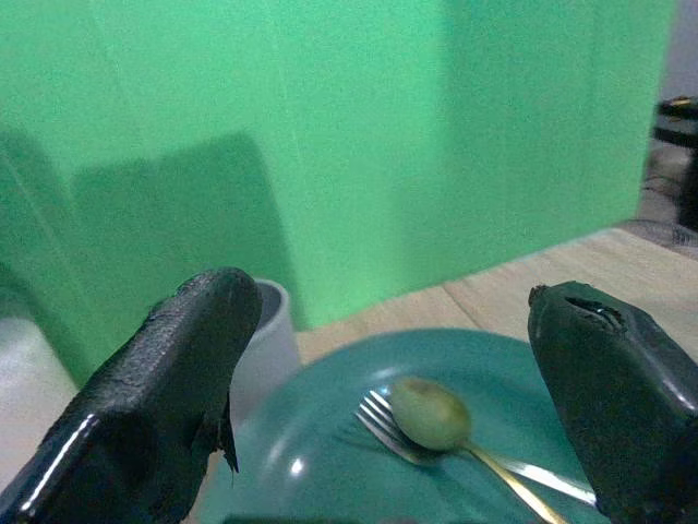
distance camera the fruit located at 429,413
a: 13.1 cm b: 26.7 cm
b: 26.7 cm
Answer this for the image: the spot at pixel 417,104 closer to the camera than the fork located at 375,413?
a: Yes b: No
b: No
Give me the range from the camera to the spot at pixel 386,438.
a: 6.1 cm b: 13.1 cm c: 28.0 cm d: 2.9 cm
c: 28.0 cm
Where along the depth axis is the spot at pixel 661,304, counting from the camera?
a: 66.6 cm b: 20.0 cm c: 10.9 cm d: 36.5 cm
d: 36.5 cm
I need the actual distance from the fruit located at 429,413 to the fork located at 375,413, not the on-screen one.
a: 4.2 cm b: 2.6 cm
a: 4.2 cm
